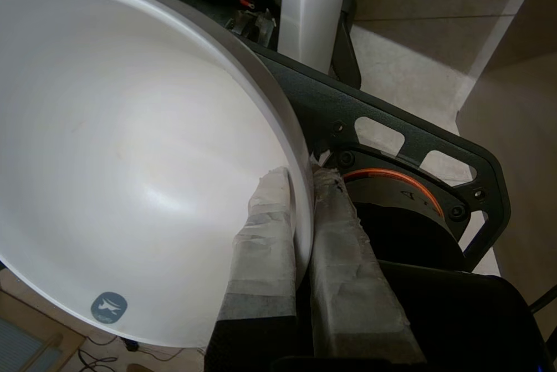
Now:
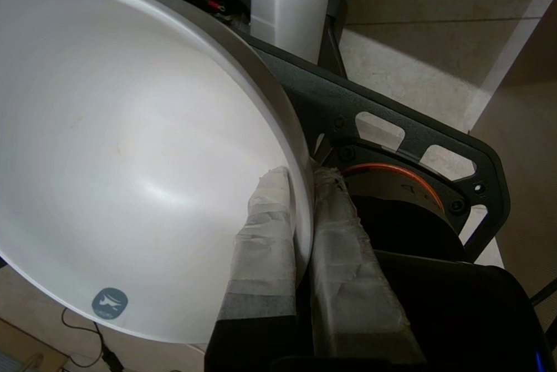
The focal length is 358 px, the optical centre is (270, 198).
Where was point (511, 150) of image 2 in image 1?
[490, 121]
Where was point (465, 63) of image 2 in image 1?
[454, 53]
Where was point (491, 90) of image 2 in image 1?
[476, 76]
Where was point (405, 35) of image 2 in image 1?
[403, 29]
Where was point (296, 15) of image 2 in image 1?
[316, 12]
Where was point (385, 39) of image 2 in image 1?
[386, 33]
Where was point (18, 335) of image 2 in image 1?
[38, 316]
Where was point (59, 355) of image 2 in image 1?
[77, 336]
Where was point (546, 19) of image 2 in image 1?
[519, 15]
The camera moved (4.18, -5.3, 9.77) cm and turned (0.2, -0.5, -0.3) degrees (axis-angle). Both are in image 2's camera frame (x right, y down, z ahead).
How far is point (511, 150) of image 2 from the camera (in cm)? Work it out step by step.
Match in image 1: (490, 121)
Lens distortion: small
With the camera's turn undone = (490, 121) rotated by (-0.2, 0.5, 0.3) degrees = (495, 123)
Parallax in y = 123 - 150 = -27 px
Pixels from centre = 123 - 198 = -75 px
Depth = (focal length * move down - pixels from centre * move ahead) / parallax = (358 * (-5.3) - (-75) * 9.77) / (-27) = (-1897.4 - (-732.75)) / (-27) = -1164.65 / (-27) = 43.1 cm
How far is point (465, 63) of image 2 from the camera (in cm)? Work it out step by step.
Match in image 1: (454, 53)
Lens distortion: small
With the camera's turn undone = (454, 53) rotated by (-0.2, 0.5, 0.3) degrees = (458, 55)
Parallax in y = 55 - 63 = -8 px, too small to triangulate
Depth: about 60.0 cm
